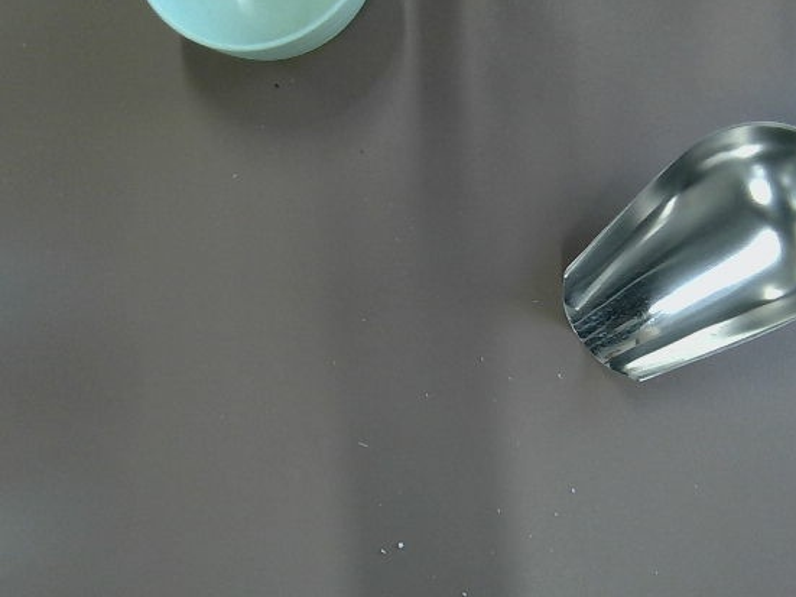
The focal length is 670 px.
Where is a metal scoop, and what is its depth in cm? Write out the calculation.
Position in the image: (743, 234)
Edge pixels: (717, 133), (794, 319)
Apparent span = √((794 − 717)² + (319 − 133)²) = 201 px
Actual span ≈ 9.9 cm
Distance = focal length × actual span / apparent span = 670 × 9.9 / 201 = 33.0 cm
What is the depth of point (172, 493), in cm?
39.7
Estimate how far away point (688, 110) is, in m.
0.360
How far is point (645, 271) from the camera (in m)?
0.341
